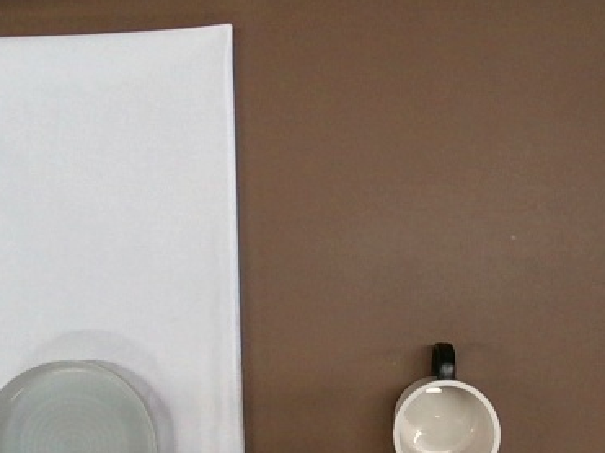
1. So how far away from us is the surface at x=300, y=62 in this picture? Report lengths in centimetres. Just the number.
68.1
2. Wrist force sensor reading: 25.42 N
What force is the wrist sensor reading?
The wrist force sensor reads 25.42 N.
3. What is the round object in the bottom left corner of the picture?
It is a gray plate.
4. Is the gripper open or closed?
The gripper can't be seen in this picture, so I can't tell whether it is open or closed.
5. Measure the white mug at x=447, y=431 to the gray plate at x=64, y=452, straight line. Report lengths in centimetres. Just the number.
39.3
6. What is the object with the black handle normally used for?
It is normally used for drinking hot drinks such as coffee or tea.
